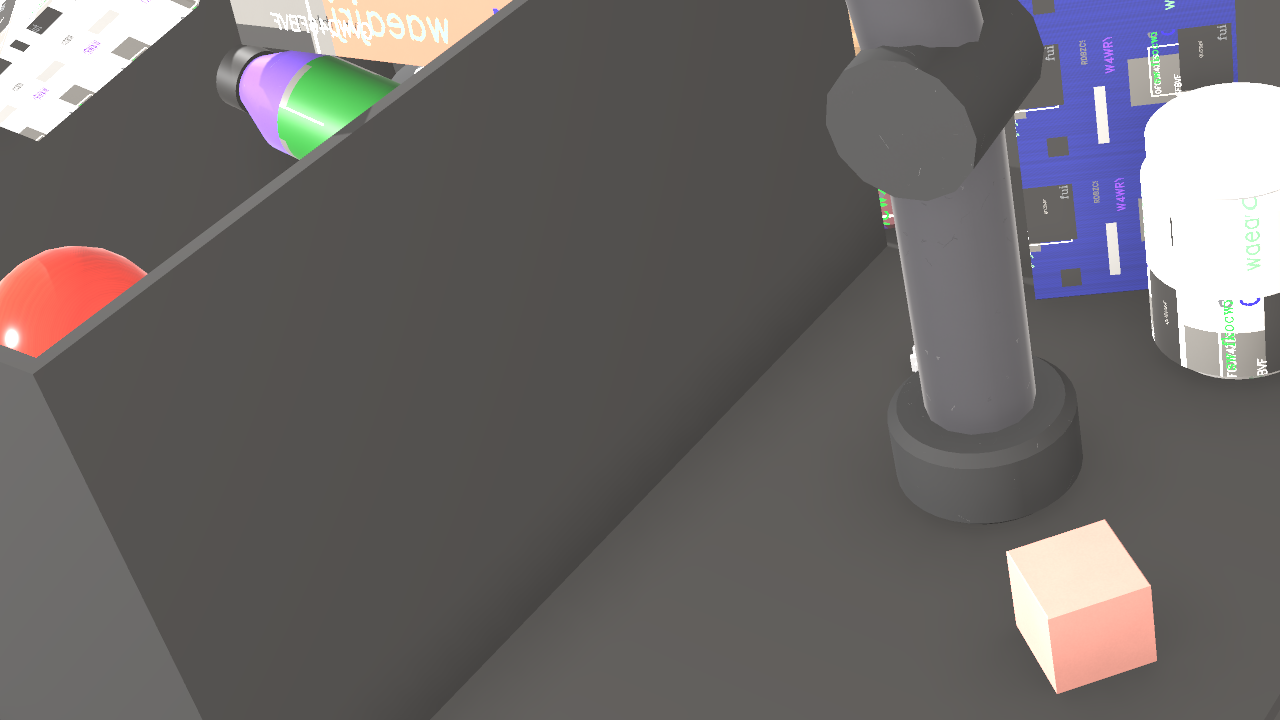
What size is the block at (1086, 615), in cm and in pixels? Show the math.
Actual size ≈ 5.0 cm
Edges: (1059, 534), (1107, 676)
Apparent size = √((1107 - 1059)² + (676 - 534)²) = 150 px
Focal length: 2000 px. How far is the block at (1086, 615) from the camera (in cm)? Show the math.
Depth = focal length · actual size / apparent size = 2000 · 5.0 / 150 = 66.7 cm
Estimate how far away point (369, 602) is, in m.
0.690
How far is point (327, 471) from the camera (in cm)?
65.9
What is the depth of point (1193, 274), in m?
0.759
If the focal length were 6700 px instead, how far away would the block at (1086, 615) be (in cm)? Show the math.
Depth = focal length · actual size / apparent size = 6700 · 5.0 / 150 = 223.3 cm
